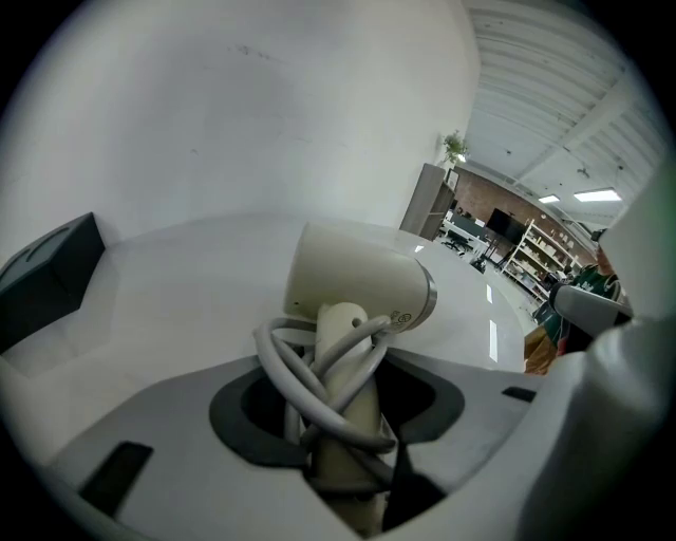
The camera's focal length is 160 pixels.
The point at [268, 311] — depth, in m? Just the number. 0.141
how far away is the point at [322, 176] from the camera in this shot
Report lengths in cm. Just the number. 37.7
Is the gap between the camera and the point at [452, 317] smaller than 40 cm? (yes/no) Yes
